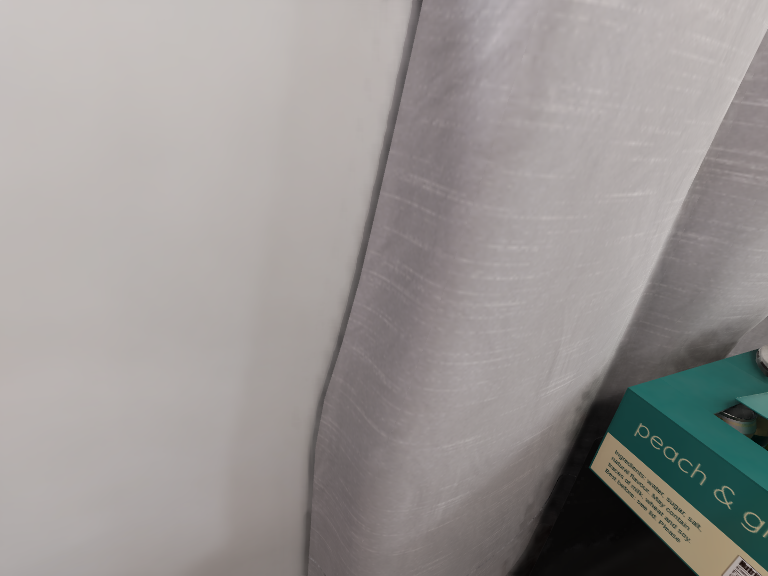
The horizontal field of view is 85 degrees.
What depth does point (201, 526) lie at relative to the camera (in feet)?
1.546

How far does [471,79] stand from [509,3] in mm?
45

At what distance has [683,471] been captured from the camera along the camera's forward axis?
0.419m

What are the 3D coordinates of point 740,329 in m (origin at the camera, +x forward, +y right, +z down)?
(0.604, 0.512, 0.060)

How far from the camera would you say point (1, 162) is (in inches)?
10.06

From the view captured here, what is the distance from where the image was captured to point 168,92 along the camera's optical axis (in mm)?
274

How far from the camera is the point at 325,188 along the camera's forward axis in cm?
34.9

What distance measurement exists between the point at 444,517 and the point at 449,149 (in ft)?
1.199

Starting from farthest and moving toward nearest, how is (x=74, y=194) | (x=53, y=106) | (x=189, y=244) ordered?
(x=189, y=244)
(x=74, y=194)
(x=53, y=106)

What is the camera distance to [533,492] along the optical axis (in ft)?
1.844

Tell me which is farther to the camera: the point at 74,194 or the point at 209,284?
the point at 209,284

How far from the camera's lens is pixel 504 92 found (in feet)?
0.857

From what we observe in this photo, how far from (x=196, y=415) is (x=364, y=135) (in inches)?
11.80

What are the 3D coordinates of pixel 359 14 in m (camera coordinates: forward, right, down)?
(0.299, -0.017, -0.195)

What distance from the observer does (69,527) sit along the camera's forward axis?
1.307 ft

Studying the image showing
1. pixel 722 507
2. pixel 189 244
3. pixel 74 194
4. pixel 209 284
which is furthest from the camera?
pixel 722 507

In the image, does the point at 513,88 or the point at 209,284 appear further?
the point at 209,284

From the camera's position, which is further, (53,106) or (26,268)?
(26,268)

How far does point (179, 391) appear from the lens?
380mm

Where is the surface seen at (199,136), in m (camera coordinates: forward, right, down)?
(0.293, -0.129, -0.106)

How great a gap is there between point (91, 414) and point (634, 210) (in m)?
0.482

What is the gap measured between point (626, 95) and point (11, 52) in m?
0.368

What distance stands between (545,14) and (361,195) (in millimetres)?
184
